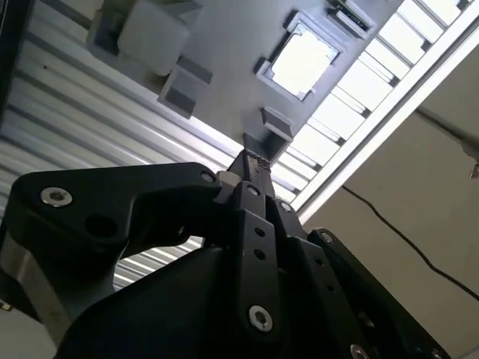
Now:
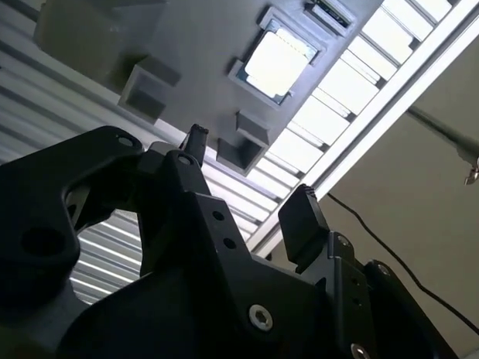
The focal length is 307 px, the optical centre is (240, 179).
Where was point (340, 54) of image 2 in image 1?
[358, 55]
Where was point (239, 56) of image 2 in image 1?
[267, 56]
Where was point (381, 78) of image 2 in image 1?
[394, 77]
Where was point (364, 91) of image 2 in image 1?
[379, 89]
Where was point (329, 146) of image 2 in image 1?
[345, 140]
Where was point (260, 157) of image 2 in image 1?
[282, 151]
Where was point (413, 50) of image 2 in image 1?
[425, 51]
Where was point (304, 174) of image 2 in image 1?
[321, 167]
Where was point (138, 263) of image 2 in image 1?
[162, 253]
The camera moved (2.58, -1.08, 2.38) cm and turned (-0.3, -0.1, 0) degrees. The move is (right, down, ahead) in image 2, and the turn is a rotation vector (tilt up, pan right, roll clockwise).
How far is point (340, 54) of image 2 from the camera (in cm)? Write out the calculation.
Match in image 1: (358, 55)
Lens distortion: small
Without the rotation = (358, 55) rotated by (0.3, 0.1, 0) degrees = (359, 53)
Parallax in x = 359 - 340 = 19 px
Pixels from centre = 359 - 240 = 119 px
Depth = (focal length * move right - pixels from centre * move ahead) / parallax = (307 * 2.58 - 119 * 2.38) / 19 = (792.06 - 283.22) / 19 = 508.84 / 19 = 26.8 cm
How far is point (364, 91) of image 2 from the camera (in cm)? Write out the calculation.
Match in image 1: (379, 89)
Lens distortion: small
Without the rotation = (379, 89) rotated by (0.3, 0.1, 0) degrees = (380, 87)
Parallax in x = 380 - 364 = 16 px
Pixels from centre = 380 - 240 = 140 px
Depth = (focal length * move right - pixels from centre * move ahead) / parallax = (307 * 2.58 - 140 * 2.38) / 16 = (792.06 - 333.2) / 16 = 458.86 / 16 = 28.7 cm
